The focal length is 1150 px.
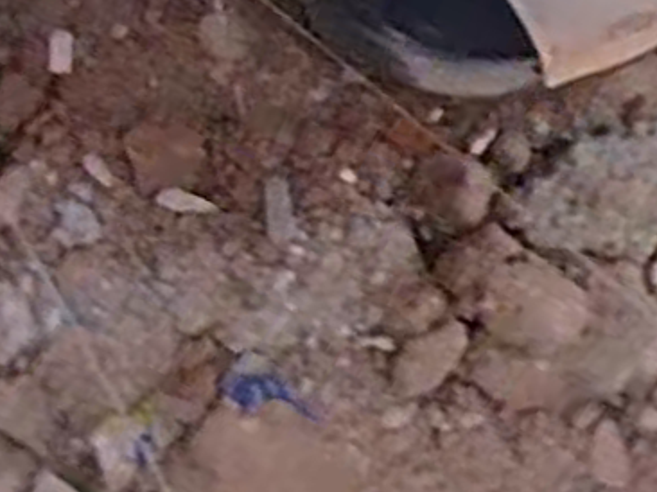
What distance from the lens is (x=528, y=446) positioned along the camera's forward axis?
442mm

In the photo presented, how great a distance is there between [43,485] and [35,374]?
44 millimetres

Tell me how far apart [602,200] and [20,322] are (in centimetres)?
23.4

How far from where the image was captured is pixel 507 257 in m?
0.43

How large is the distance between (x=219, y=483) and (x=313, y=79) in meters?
0.16

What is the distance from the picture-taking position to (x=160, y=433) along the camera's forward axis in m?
0.44

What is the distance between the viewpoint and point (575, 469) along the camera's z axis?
1.447ft

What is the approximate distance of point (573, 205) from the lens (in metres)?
0.44

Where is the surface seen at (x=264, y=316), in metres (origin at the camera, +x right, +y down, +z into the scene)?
(-0.025, 0.028, 0.450)

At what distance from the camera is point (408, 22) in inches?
18.09

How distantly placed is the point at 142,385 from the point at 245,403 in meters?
0.04

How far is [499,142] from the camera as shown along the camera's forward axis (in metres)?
0.46

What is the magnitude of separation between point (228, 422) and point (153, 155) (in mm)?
114

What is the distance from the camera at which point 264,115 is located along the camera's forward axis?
1.532ft

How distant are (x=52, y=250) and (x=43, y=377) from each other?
0.167 feet

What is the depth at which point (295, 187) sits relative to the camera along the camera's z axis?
457 millimetres

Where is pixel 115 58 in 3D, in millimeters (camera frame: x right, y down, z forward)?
(-89, -78, 474)

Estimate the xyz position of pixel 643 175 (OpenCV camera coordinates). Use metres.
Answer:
(0.122, -0.028, 0.445)
